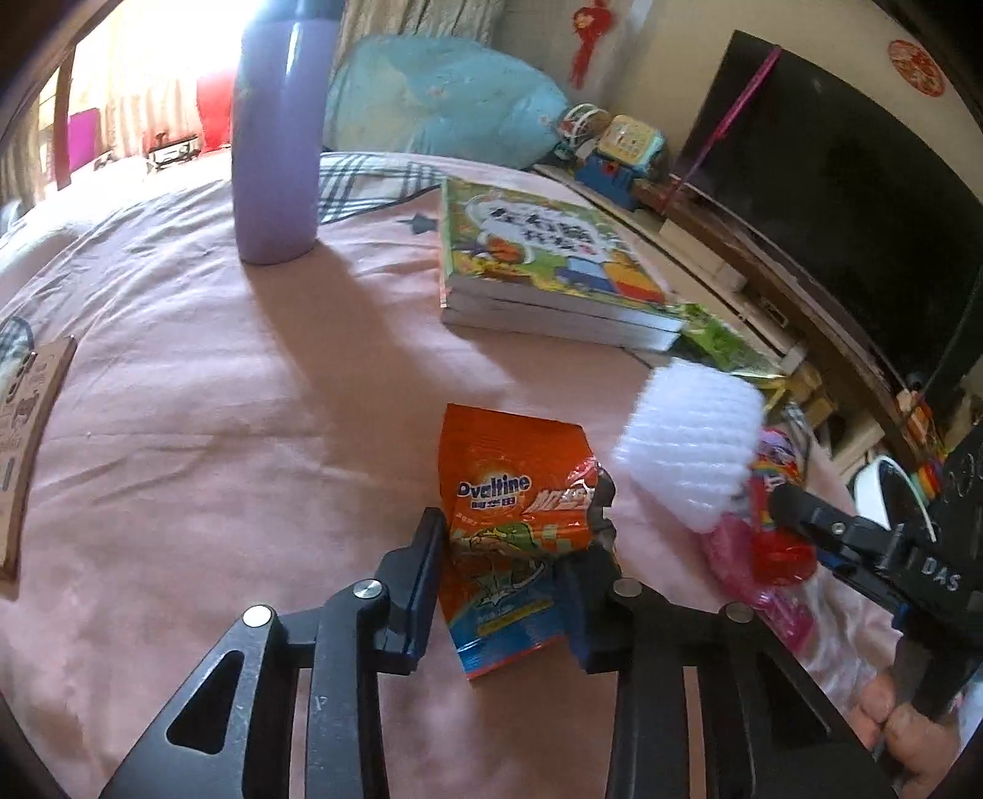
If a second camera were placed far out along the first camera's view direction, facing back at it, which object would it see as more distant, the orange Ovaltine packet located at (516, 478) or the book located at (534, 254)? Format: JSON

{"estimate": "the orange Ovaltine packet"}

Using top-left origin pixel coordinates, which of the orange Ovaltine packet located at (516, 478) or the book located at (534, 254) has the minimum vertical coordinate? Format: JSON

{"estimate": "the book"}

